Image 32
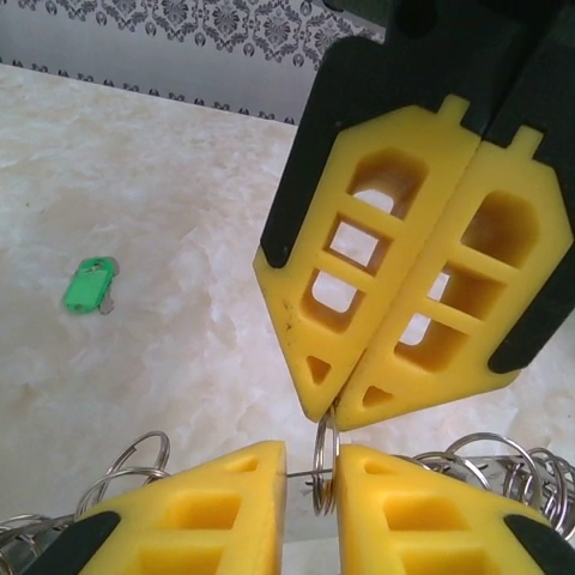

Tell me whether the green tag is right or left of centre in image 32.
Left
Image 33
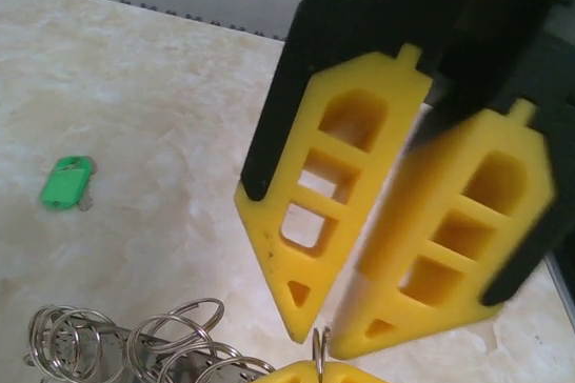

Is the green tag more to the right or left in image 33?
Left
